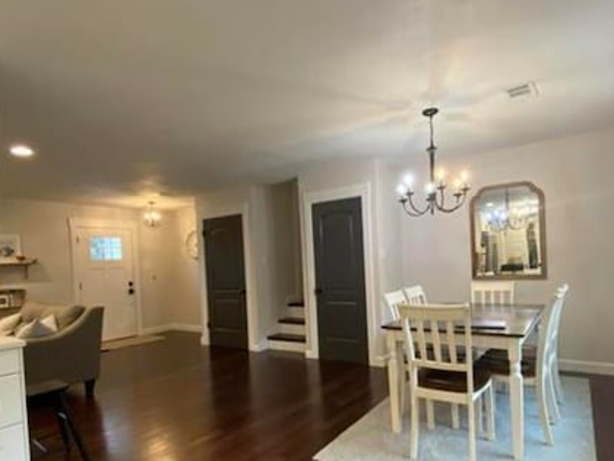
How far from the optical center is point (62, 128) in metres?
3.77

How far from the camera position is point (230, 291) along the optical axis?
6704 millimetres

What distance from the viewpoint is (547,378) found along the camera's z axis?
119 inches

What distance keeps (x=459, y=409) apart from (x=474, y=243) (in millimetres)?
2008

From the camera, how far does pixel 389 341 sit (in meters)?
3.05

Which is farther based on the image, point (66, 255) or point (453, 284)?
point (66, 255)

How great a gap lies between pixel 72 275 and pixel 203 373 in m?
3.41

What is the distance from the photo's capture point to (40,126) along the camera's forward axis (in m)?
3.72

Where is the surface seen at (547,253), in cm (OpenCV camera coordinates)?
(237, 24, 443)

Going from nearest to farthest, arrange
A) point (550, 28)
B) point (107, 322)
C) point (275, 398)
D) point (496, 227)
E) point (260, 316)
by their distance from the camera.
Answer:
point (550, 28) → point (275, 398) → point (496, 227) → point (260, 316) → point (107, 322)

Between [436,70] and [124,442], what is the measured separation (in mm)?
3218

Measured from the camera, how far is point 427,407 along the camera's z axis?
315 centimetres

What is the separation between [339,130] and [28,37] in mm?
2306

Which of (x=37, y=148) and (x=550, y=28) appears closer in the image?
(x=550, y=28)

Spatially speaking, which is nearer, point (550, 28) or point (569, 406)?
point (550, 28)

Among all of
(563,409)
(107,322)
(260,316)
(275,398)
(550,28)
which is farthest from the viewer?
(107,322)

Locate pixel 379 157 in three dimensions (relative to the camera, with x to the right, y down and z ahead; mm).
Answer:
(796, -779, 5069)

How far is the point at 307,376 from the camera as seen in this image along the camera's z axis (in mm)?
4648

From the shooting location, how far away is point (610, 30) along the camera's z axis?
247 centimetres

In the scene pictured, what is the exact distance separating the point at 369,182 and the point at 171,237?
4699mm

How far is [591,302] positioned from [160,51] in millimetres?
4154

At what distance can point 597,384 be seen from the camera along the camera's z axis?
378cm

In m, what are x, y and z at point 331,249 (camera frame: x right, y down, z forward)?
(0.29, 0.23, 5.39)
